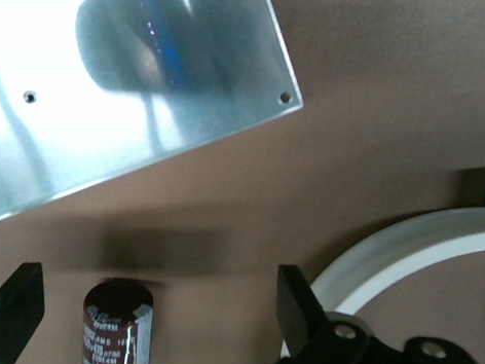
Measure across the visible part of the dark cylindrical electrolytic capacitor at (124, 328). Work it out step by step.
Actual size ≈ 2.8 cm
Opposite edges: (83, 328), (151, 328)
Size in pixels = 151 - 83 = 68 px
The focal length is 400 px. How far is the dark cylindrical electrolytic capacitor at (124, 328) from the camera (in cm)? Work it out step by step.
Depth = focal length × actual size / size in pixels = 400 × 2.8 / 68 = 16.5 cm
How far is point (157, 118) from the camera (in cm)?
12.6
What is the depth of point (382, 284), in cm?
15.5
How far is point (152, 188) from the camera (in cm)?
17.2
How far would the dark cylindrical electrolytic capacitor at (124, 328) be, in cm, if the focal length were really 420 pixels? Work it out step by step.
Depth = focal length × actual size / size in pixels = 420 × 2.8 / 68 = 17.3 cm
